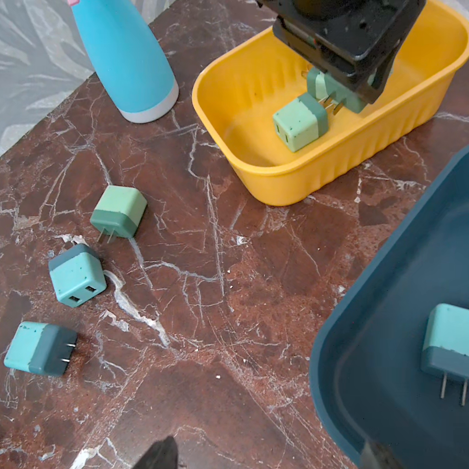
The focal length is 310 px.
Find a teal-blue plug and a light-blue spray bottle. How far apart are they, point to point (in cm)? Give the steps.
Teal-blue plug: at (459, 357), depth ≈ 21.0 cm
Light-blue spray bottle: at (125, 52), depth ≈ 33.6 cm
Gap in the image plane ≈ 39.6 cm
Depth gap = 33.6 - 21.0 = 12.6 cm
Straight-line distance = √(gap in the image plane² + depth gap²) = √(39.6² + 12.6²) = 41.6 cm
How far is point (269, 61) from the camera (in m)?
0.34
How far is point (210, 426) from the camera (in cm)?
25.1
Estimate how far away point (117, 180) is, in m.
0.37
